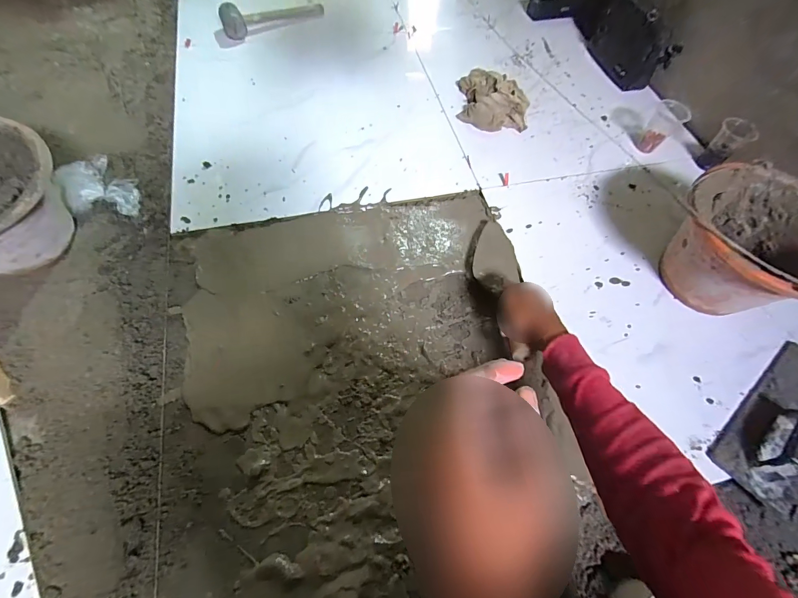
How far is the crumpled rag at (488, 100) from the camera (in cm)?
90.6
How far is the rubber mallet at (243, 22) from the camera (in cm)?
100.2
